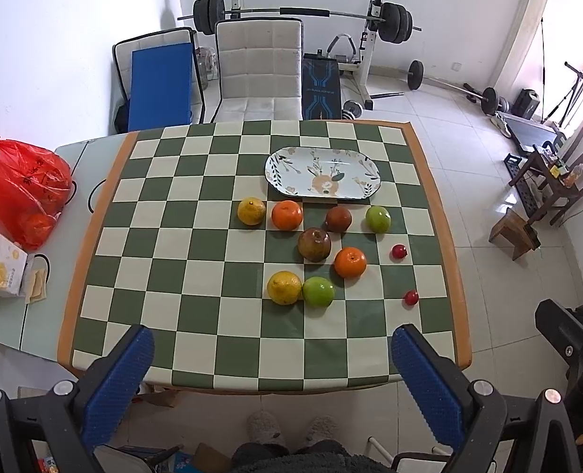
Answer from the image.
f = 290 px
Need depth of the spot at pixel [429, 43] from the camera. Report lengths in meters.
1.971 meters, roughly.
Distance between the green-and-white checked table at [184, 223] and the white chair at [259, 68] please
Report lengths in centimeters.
Just about 97.9 centimeters.
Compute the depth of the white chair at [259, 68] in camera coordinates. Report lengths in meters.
Roughly 1.199 meters.
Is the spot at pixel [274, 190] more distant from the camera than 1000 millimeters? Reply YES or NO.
NO
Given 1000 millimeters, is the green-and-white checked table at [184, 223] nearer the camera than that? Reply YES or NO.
YES
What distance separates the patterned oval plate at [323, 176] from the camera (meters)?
Estimated at 0.675 meters.
